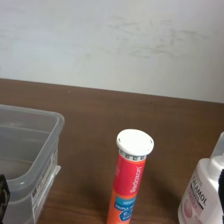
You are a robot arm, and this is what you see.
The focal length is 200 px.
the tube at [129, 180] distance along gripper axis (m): 0.08
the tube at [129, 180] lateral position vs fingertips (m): 0.02 right
